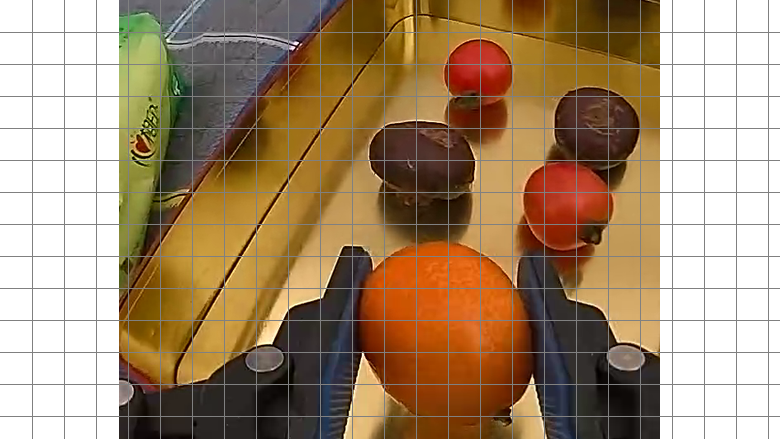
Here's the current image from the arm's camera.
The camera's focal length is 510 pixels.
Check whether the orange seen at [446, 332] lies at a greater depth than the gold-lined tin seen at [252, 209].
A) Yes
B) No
B
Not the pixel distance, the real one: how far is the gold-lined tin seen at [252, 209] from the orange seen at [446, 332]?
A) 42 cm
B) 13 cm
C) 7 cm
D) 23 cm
B
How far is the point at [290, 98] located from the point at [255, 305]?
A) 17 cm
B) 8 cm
B
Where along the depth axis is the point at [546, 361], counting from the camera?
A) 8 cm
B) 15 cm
A
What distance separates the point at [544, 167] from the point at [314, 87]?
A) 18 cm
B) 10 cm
B
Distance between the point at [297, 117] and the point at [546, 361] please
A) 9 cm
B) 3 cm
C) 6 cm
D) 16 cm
D
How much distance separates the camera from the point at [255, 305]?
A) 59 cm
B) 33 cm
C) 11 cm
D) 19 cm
D
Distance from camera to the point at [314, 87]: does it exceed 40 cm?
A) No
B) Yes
A
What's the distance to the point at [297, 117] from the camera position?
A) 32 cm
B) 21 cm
B
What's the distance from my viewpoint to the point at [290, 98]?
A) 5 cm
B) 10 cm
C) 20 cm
C
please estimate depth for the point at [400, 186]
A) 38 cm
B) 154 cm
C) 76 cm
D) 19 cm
D
